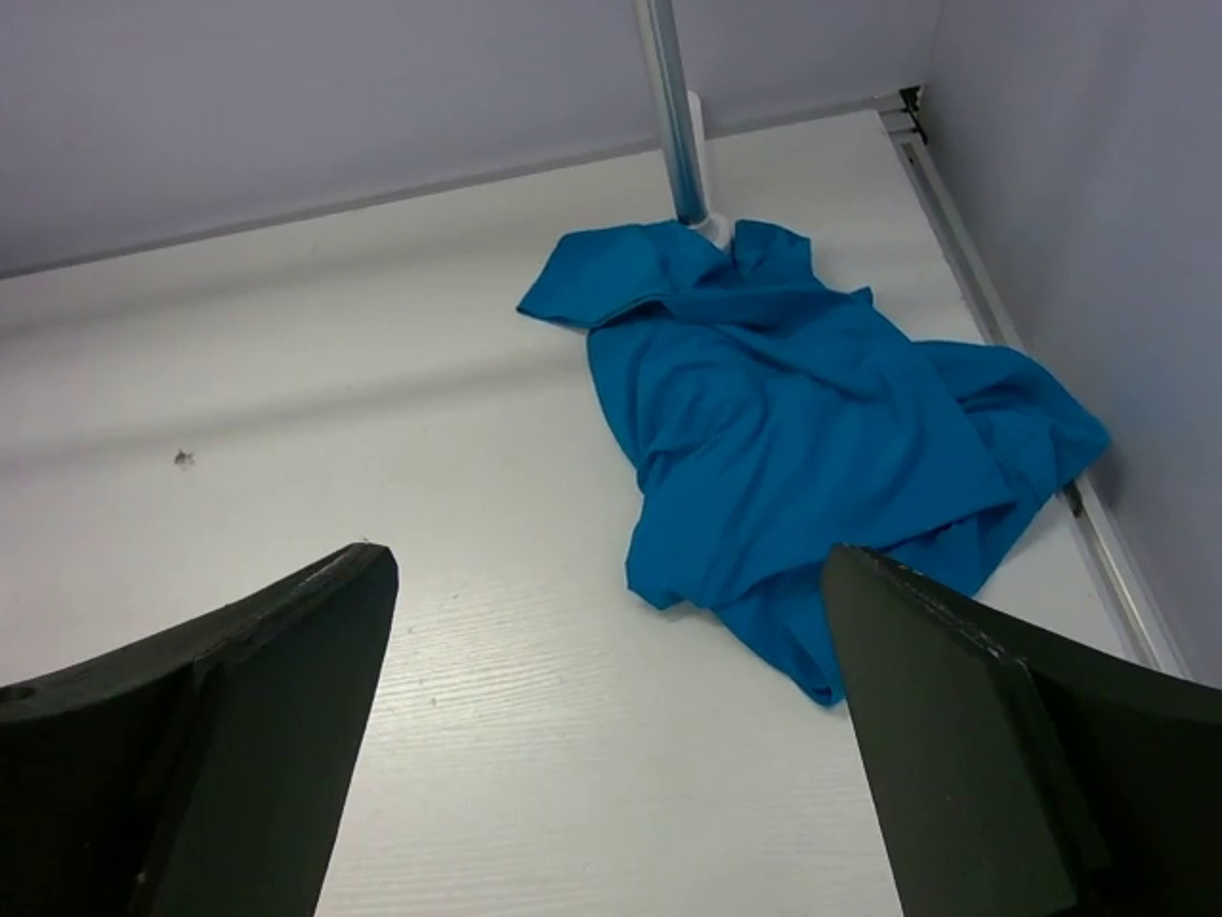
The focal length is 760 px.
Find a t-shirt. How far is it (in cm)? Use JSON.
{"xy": [802, 459], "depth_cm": 46.1}
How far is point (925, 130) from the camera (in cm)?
69.3
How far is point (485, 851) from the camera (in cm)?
41.5
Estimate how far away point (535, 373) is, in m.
0.58
